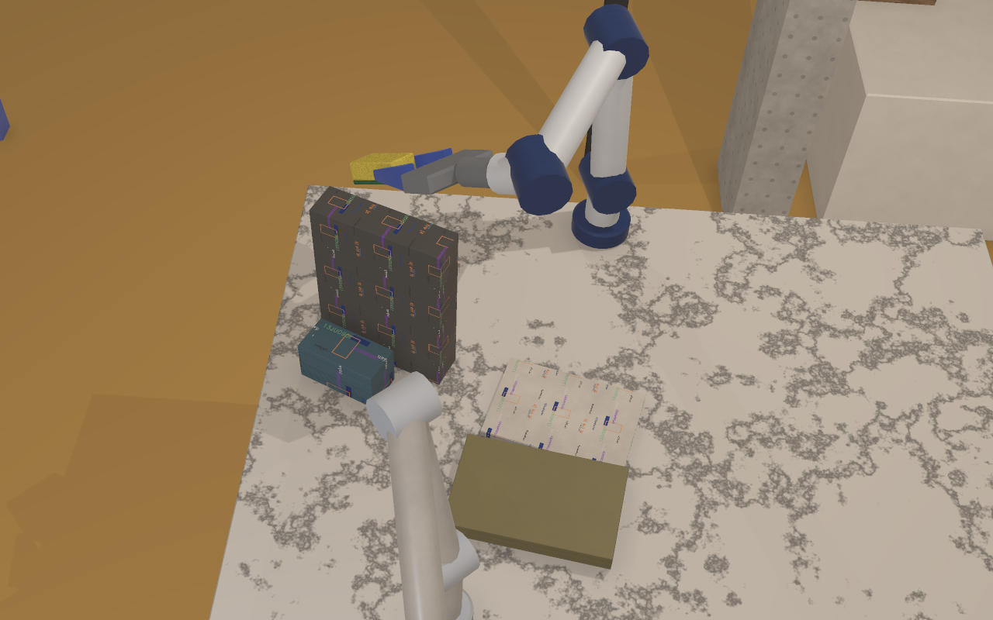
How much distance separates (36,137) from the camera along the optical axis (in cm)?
310.1

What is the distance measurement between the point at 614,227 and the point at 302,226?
530 mm

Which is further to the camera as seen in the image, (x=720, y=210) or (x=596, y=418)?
(x=720, y=210)

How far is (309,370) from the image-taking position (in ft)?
5.82

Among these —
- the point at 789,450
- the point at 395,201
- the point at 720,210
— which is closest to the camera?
the point at 789,450

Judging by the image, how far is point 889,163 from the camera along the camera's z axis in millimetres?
2811

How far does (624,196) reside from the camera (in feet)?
6.29

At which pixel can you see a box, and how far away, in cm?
(346, 361), 172.7 cm

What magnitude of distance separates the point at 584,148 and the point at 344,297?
155.0 cm

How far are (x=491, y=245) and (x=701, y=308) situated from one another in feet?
1.21

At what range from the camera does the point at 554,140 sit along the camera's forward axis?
1.60 meters

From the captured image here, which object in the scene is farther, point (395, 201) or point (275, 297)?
point (275, 297)

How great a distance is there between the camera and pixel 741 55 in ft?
11.36

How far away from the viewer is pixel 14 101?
319.1cm

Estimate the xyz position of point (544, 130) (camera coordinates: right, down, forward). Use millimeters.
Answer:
(66, -248, 1621)

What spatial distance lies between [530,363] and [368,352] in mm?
255

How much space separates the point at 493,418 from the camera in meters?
1.75

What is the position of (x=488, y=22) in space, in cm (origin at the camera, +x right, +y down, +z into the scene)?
(-2.4, -86.4, 351.8)
